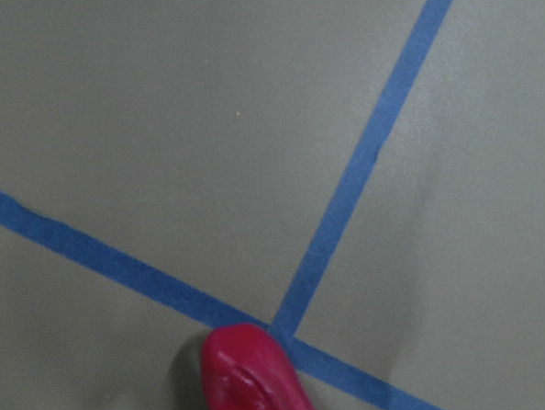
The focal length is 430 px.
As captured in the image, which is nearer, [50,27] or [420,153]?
[50,27]

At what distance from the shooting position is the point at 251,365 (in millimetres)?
144

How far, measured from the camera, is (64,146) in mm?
149

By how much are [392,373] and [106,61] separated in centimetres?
15.8

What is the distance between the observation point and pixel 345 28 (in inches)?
6.62

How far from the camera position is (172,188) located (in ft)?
0.51

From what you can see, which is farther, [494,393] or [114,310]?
[494,393]

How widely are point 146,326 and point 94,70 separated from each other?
92 mm

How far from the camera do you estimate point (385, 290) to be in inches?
6.53

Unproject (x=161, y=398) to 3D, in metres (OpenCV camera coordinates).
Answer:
(-0.039, 0.068, 0.150)

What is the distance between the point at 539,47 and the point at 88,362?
0.22 metres

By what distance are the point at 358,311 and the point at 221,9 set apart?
4.93 inches

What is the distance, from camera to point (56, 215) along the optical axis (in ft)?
0.48

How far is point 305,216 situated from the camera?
6.36 inches

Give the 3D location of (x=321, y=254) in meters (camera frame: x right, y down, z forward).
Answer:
(0.019, 0.019, 0.162)

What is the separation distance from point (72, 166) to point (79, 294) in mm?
44

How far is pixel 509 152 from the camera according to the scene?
0.18m

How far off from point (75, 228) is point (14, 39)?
68 millimetres

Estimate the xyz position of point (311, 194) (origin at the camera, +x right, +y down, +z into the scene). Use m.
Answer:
(0.015, -0.004, 0.162)

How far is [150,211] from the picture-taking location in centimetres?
15.2

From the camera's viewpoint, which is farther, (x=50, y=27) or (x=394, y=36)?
(x=394, y=36)
